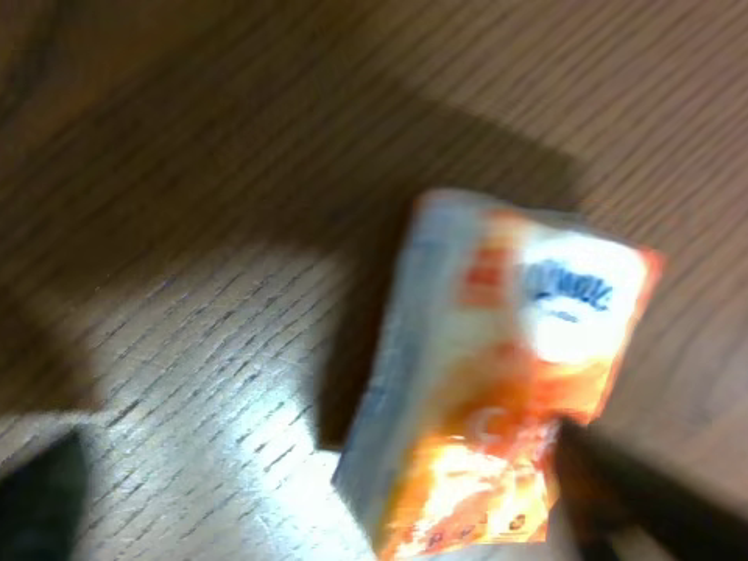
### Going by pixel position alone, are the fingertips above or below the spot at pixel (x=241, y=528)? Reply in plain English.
In the camera image, the fingertips are above the spot at pixel (x=241, y=528).

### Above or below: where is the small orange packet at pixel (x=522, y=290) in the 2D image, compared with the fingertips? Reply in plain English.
In the 2D image, the small orange packet at pixel (x=522, y=290) is above the fingertips.

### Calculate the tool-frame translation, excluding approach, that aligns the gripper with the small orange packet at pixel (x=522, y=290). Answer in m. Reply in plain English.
Aligning the claw with the small orange packet at pixel (x=522, y=290) in gripper coordinates takes 0.038 m to the right and 0.032 m up.

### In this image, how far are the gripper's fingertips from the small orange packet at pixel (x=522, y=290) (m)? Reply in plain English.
The small orange packet at pixel (x=522, y=290) is located 0.050 m from the end effector's fingertips.

